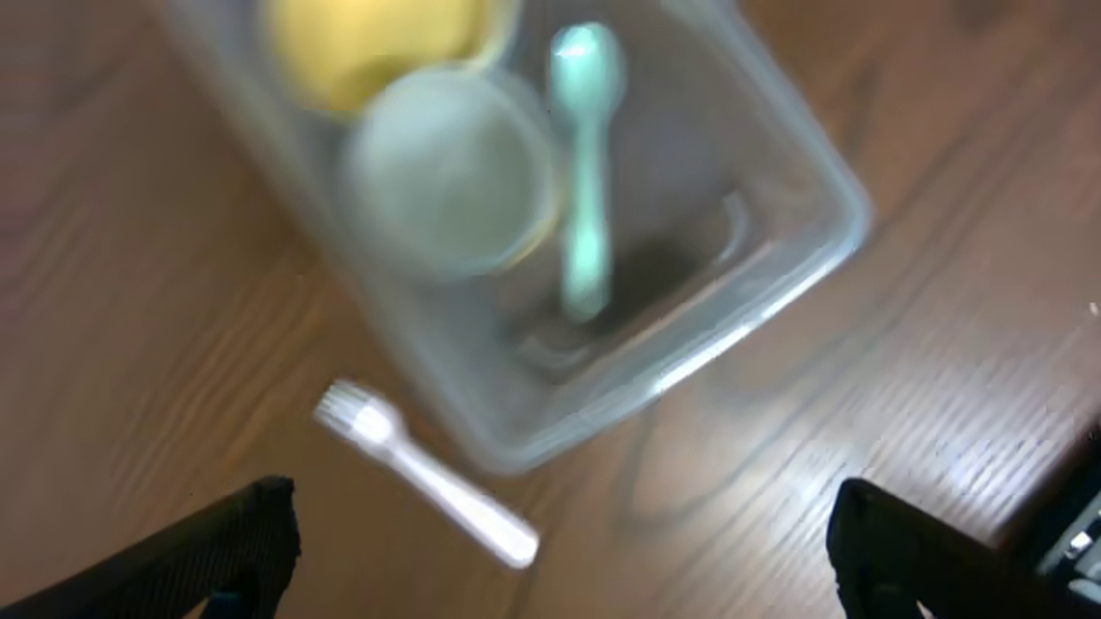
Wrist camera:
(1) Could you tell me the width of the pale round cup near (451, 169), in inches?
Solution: 3.1 inches
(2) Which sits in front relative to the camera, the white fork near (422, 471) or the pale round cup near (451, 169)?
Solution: the pale round cup
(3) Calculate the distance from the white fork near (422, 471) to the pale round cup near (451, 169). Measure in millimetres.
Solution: 210 millimetres
